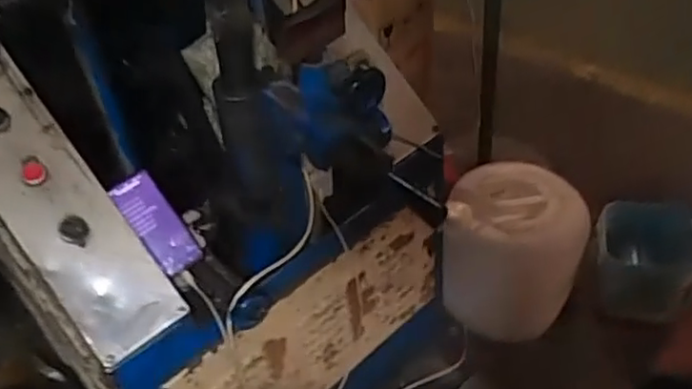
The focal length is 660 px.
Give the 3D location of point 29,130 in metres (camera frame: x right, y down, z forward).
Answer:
(-0.422, -0.086, 0.880)

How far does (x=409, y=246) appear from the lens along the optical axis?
1211 millimetres

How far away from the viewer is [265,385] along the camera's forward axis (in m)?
1.074

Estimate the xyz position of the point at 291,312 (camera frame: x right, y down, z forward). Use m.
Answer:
(-0.086, 0.184, 1.035)

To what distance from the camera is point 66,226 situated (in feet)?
2.830

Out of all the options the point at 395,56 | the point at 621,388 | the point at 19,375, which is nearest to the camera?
the point at 19,375

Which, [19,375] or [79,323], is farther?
[19,375]

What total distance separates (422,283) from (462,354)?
26.5 centimetres

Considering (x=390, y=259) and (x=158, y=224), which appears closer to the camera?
(x=158, y=224)

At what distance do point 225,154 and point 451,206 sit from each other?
22.21 inches

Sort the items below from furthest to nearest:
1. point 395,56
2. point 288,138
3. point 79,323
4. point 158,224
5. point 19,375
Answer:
1. point 395,56
2. point 19,375
3. point 158,224
4. point 79,323
5. point 288,138

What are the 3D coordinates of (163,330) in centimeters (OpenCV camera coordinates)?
(-24.0, 17.9, 87.1)

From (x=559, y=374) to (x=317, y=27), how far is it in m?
1.041

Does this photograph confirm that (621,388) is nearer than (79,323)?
No

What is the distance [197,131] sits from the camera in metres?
1.163

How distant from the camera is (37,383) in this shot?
107.8cm

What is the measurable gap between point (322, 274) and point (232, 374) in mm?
204

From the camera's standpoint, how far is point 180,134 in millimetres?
1170

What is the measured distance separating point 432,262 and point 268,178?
0.449 meters

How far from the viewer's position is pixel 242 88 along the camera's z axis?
2.909 feet

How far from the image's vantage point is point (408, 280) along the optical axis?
4.166ft

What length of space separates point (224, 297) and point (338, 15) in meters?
0.461

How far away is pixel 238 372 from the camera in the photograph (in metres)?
1.012
